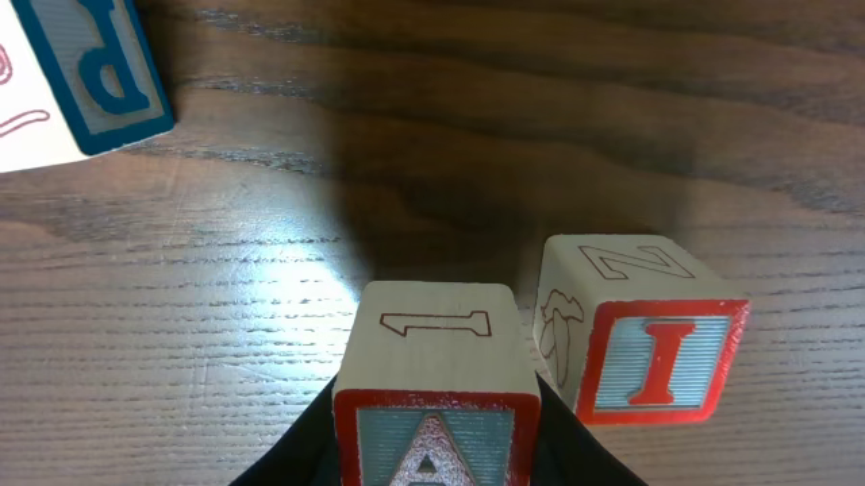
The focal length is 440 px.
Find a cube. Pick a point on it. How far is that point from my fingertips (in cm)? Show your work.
Where the fingertips would meet: pixel (427, 402), depth ≈ 9.5 cm
Cube: pixel (638, 328), depth ≈ 8.0 cm
Ahead = object depth - fingertip depth = 8.0 - 9.5 = -1.5 cm
Right of the fingertips ≈ 3.9 cm
Down from the fingertips ≈ -1.9 cm
Distance = √(ahead² + right² + down²) = √((-1.5)² + 3.9² + (-1.9)²) = 4.6 cm
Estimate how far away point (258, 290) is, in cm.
10.7
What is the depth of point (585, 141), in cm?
9.7
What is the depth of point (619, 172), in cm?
10.0
